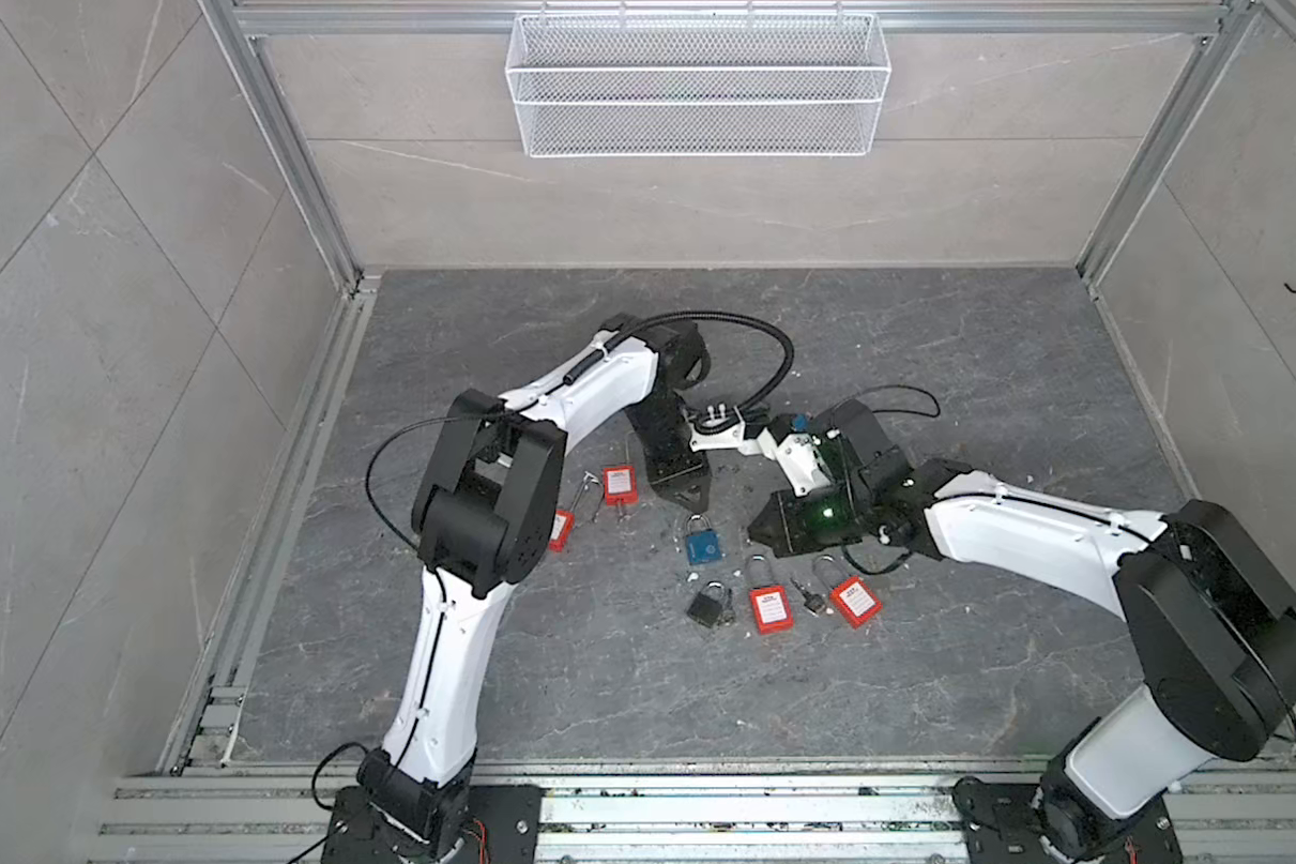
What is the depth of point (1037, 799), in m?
0.76
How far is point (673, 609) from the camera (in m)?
0.89
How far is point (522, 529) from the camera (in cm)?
56.9
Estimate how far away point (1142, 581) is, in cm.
46.6
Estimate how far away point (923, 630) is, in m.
0.88
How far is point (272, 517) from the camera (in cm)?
102.0
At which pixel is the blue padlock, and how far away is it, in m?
(704, 545), 0.930 m
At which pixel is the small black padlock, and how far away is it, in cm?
(706, 606), 89.2 cm
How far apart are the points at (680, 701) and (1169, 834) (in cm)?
48.3
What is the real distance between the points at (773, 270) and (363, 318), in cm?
63.9
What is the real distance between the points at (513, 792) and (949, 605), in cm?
51.3
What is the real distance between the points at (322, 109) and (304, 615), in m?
0.65
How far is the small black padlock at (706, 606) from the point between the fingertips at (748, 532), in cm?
9.8
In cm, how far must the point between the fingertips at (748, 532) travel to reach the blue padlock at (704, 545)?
7.1
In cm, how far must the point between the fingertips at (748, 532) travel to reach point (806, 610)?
11.1
